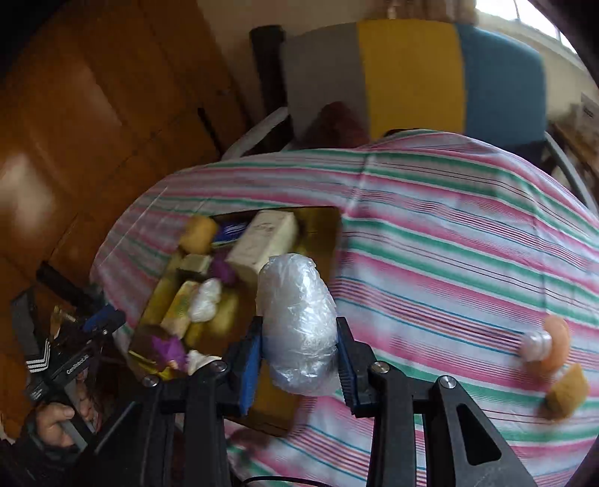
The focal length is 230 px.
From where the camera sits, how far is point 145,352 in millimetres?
263

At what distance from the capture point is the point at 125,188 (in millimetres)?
786

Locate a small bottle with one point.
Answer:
(542, 344)

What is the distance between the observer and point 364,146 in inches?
17.60

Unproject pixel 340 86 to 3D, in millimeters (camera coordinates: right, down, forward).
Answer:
(172, -698, 710)

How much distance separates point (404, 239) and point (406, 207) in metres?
0.067

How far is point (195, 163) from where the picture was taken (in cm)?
108.9

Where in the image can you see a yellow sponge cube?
[565, 390]

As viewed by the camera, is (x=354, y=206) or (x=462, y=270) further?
(x=354, y=206)

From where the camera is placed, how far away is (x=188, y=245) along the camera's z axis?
354 mm

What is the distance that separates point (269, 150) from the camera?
1.093 m

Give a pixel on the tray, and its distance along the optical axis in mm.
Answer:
(321,232), 336 mm

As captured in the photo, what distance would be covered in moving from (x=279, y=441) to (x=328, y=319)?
185mm

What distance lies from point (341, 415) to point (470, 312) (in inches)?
7.39

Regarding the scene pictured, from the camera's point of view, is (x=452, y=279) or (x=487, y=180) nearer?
(x=452, y=279)

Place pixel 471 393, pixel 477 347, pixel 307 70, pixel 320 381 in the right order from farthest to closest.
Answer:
pixel 307 70 → pixel 477 347 → pixel 471 393 → pixel 320 381

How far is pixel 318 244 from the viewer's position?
1.084 feet

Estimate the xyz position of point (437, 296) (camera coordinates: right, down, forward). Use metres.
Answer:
(0.169, 0.041, 0.238)

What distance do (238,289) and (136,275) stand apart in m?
0.321

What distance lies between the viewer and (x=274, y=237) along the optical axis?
288mm
